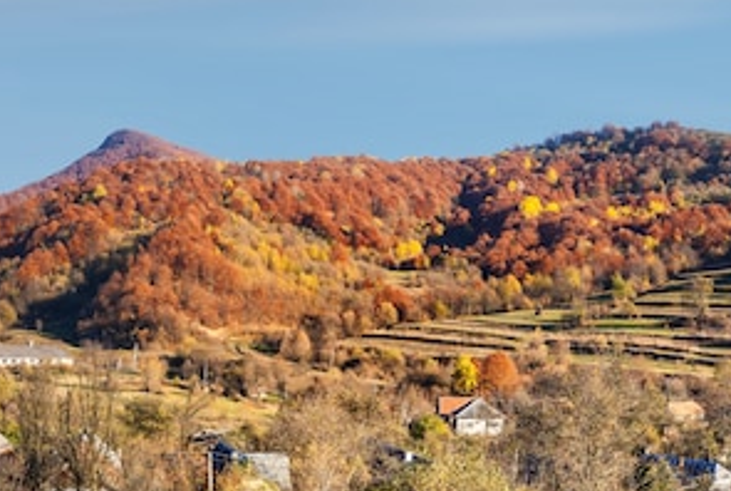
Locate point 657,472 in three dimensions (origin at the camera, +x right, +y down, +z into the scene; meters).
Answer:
(13.40, 10.45, 53.75)

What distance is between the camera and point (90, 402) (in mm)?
56894

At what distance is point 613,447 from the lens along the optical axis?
56.6 m

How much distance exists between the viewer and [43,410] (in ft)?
183

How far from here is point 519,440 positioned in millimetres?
70397

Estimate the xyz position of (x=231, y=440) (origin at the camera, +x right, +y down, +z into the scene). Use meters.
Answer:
(-8.69, 12.89, 81.04)

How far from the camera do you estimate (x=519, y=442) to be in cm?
6804

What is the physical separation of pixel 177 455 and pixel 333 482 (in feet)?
32.6

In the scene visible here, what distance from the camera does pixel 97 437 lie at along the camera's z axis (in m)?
54.1

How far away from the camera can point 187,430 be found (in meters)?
81.6

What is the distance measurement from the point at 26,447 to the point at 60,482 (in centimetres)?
430

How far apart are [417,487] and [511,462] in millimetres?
28150

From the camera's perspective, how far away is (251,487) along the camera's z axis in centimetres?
5327

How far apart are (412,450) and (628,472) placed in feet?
75.1

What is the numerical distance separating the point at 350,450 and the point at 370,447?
224 cm

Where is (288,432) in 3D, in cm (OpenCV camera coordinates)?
(-448, 1123, 7296)

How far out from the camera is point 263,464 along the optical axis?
6437 centimetres
